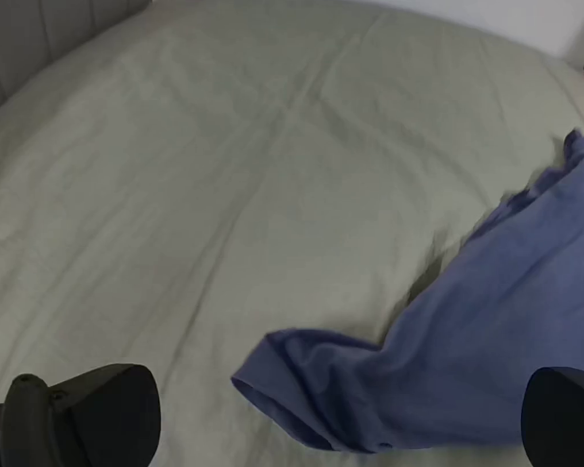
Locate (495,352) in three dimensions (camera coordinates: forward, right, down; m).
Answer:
(0.176, 0.129, 0.081)

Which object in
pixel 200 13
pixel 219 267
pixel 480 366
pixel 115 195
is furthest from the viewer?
pixel 200 13

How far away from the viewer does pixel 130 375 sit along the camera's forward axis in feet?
0.265

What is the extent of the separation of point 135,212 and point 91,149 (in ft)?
0.407

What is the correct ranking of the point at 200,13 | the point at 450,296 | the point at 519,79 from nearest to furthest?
the point at 450,296 < the point at 519,79 < the point at 200,13

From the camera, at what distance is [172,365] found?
184 millimetres

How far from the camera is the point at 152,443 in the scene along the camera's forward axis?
7.8 centimetres

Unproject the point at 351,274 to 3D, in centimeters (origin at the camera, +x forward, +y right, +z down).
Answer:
(22.6, 4.1, 2.9)

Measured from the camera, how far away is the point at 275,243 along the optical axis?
0.241 m

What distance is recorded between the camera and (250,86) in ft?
1.274

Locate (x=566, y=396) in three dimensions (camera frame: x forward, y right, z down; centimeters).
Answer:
(5.4, 6.4, 4.2)

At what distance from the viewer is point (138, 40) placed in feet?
1.711

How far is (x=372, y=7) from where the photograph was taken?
2.389ft

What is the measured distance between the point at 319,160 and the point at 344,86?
0.164 metres

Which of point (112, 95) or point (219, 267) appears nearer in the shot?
point (219, 267)

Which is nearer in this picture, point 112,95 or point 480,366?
point 480,366

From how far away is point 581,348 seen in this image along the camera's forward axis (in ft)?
0.557

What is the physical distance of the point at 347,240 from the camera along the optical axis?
0.801ft

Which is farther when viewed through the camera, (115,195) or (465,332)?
(115,195)

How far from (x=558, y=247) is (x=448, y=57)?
0.462 meters

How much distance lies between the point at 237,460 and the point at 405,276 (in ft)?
0.542

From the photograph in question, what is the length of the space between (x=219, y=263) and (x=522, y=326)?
0.221m

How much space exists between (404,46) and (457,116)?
25.7 centimetres
